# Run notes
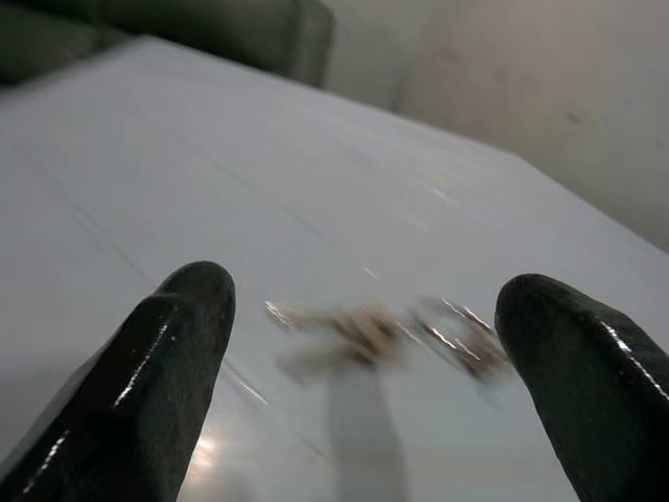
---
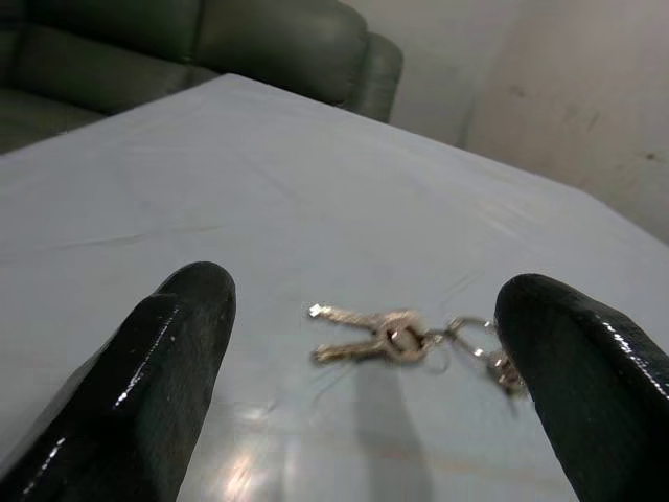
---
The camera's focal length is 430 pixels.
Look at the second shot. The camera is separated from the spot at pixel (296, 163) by 39.7 cm.
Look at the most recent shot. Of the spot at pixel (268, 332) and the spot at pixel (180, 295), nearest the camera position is the spot at pixel (180, 295).
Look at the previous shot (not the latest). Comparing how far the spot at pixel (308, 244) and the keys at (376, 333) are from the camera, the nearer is the keys at (376, 333).
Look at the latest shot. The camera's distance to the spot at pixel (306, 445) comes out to 13.5 cm.
